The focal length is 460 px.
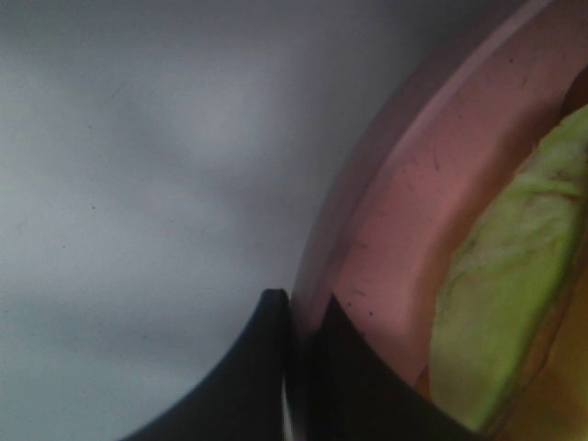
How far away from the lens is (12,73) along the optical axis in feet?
0.557

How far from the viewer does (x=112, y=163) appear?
0.630ft

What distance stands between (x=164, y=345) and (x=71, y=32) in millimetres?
147

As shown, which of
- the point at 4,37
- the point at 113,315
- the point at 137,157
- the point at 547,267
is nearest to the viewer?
the point at 547,267

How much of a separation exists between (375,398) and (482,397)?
0.066 metres

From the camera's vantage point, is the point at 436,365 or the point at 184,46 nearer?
the point at 436,365

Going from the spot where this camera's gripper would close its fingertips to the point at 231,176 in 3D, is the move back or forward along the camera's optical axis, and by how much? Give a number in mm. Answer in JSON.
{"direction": "forward", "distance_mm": 90}

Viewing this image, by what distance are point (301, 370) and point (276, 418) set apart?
3.4cm

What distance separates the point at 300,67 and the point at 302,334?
0.135m

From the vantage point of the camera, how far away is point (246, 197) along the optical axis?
21.6 cm

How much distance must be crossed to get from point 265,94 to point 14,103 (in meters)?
0.097

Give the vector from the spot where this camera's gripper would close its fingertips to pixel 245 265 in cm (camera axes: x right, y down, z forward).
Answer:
(-2.4, 0.0, 10.8)

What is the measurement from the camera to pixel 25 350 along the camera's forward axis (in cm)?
20.7

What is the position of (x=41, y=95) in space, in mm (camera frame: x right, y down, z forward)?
(-95, -41, 175)

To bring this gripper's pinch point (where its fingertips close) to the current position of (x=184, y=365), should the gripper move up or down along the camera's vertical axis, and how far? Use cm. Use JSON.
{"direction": "down", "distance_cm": 5.2}

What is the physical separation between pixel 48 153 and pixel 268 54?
98 mm

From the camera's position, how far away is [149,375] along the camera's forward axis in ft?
0.762

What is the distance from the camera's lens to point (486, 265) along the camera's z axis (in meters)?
0.120

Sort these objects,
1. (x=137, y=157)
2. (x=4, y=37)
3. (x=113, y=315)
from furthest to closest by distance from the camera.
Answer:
(x=113, y=315), (x=137, y=157), (x=4, y=37)

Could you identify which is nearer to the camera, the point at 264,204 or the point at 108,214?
the point at 108,214

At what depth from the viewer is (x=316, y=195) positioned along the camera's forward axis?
0.226 metres

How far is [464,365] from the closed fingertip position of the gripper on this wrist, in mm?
46

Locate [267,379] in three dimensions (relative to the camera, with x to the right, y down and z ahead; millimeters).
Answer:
(-4, 29, 76)

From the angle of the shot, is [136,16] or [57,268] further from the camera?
[57,268]

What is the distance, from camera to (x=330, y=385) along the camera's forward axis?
0.250 ft

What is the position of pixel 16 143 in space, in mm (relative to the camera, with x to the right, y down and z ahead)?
(-106, -23, 178)

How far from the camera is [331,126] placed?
0.216 m
